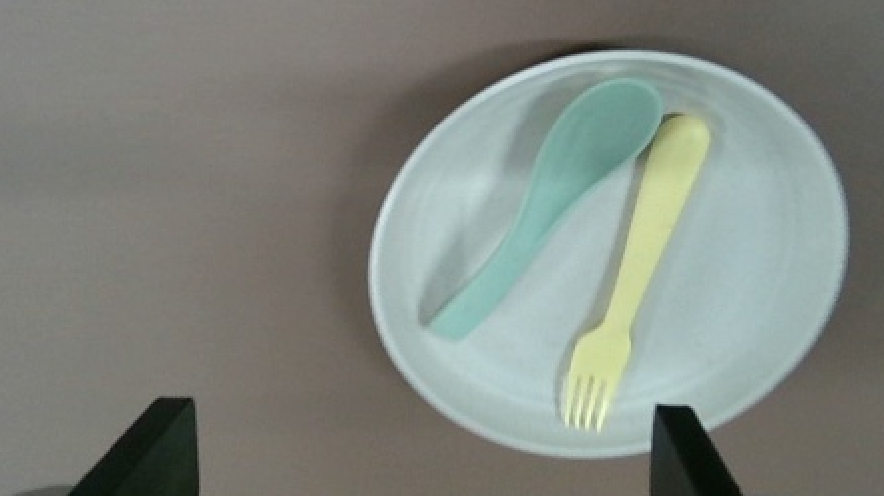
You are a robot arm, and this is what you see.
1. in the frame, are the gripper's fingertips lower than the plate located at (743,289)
Yes.
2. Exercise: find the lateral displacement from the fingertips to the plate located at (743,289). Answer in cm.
About 13.4 centimeters right, I think.
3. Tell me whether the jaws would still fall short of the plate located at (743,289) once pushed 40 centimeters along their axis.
No.
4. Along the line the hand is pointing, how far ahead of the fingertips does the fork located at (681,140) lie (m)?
About 0.163 meters, forward only.
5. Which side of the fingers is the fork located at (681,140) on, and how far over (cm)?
Maybe 9.6 centimeters right.
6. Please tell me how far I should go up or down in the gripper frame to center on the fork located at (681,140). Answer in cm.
Shift 5.6 centimeters up.
